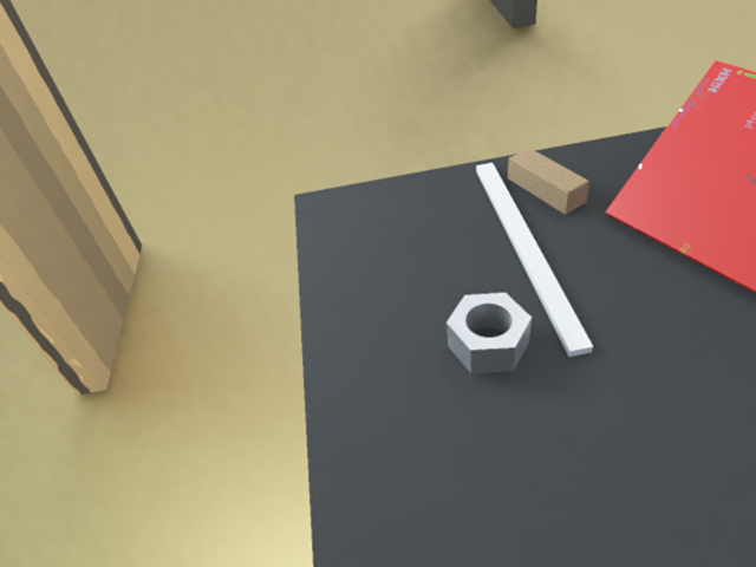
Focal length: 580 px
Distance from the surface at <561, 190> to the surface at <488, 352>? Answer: 14.5 centimetres
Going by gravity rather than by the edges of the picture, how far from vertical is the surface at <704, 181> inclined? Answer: 51°
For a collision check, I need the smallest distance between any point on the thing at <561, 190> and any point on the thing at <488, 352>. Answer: 10.2 centimetres
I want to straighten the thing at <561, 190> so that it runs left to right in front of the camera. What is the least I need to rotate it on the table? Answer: 57°
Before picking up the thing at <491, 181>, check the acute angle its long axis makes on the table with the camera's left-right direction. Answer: 81°
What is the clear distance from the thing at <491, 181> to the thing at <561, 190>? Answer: 0.7 centimetres
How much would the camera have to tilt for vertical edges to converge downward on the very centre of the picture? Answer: 46°
